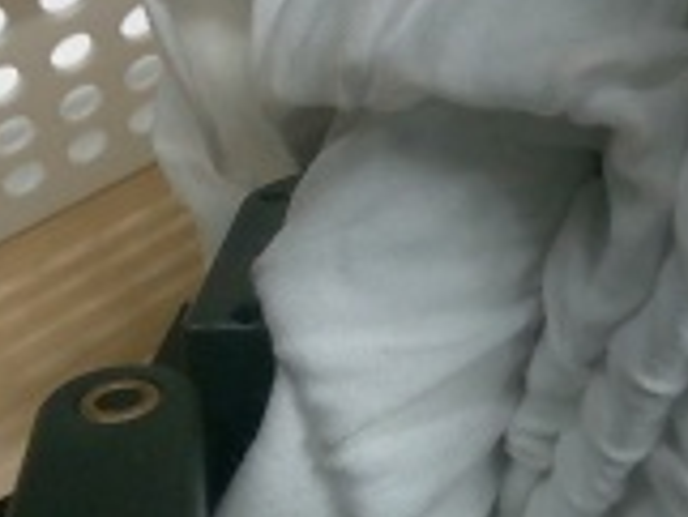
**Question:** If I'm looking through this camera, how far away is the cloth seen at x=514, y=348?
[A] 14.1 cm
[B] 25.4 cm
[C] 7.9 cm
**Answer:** [C]

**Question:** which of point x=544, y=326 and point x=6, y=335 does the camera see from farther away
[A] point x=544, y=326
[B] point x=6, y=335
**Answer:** [B]

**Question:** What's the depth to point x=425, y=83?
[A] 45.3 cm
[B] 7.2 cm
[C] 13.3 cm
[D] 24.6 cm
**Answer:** [B]

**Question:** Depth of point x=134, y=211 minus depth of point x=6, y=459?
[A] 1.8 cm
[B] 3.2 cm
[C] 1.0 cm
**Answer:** [B]

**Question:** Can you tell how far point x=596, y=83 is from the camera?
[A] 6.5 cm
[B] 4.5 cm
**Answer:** [A]

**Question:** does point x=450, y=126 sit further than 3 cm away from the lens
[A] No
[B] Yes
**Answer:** [B]

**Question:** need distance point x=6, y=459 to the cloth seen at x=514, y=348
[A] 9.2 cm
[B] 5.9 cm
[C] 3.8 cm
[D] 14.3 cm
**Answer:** [D]

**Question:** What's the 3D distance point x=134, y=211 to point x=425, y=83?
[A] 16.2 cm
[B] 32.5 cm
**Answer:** [A]

